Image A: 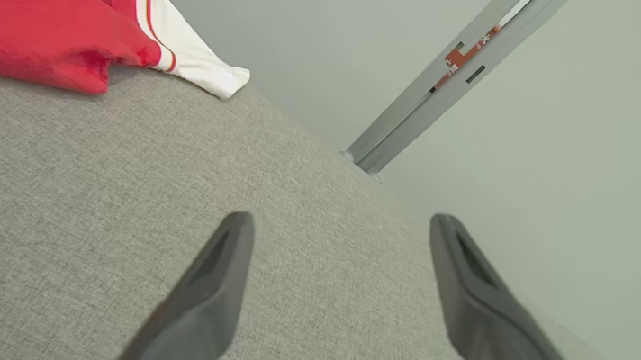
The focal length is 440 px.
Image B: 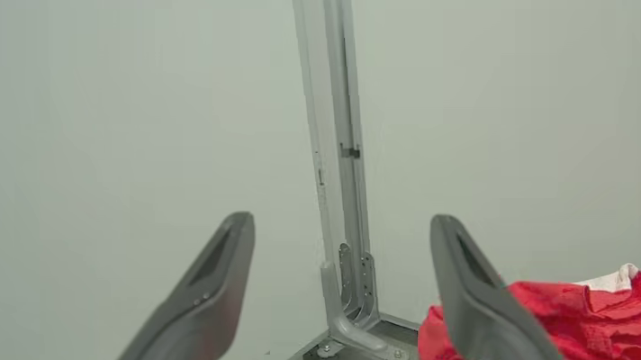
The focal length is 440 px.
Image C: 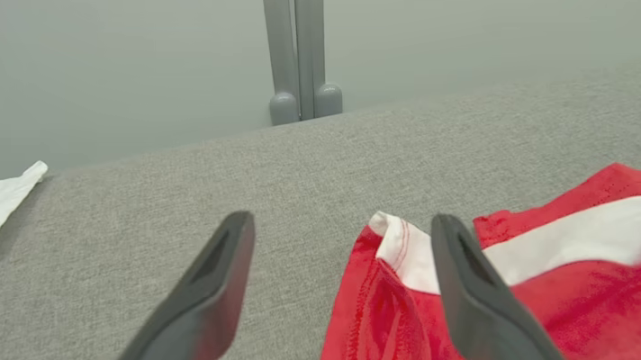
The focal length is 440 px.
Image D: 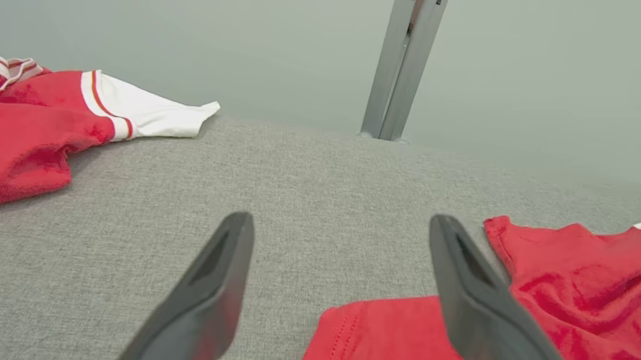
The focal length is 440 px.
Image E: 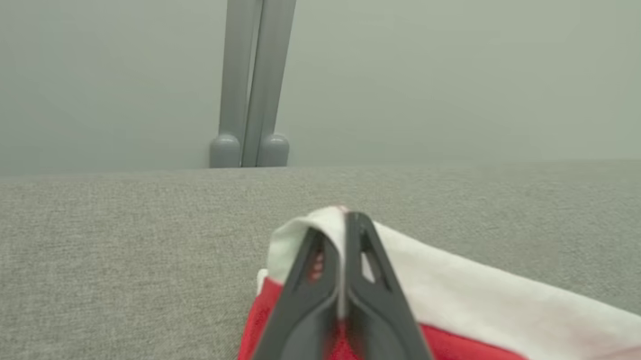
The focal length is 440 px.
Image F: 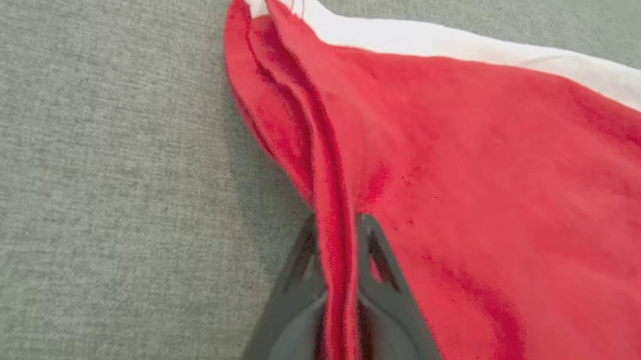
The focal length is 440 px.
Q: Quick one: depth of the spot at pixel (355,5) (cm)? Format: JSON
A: {"answer_cm": 19.8}
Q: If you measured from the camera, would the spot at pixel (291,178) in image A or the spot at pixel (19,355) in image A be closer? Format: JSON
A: {"answer": "spot at pixel (19,355) in image A"}
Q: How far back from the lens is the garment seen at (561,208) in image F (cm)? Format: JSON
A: {"answer_cm": 16.6}
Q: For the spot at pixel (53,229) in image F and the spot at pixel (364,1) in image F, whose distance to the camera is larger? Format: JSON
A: {"answer": "spot at pixel (364,1) in image F"}
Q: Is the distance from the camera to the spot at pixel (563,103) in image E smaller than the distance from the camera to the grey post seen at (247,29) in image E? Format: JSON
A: {"answer": false}
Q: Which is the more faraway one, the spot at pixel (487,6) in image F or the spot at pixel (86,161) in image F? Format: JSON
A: {"answer": "spot at pixel (487,6) in image F"}
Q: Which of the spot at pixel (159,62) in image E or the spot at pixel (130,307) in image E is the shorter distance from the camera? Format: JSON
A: {"answer": "spot at pixel (130,307) in image E"}
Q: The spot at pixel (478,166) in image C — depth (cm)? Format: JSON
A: {"answer_cm": 27.4}
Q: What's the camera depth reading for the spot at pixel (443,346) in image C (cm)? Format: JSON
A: {"answer_cm": 15.6}
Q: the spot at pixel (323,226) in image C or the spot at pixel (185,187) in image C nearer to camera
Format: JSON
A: {"answer": "spot at pixel (323,226) in image C"}
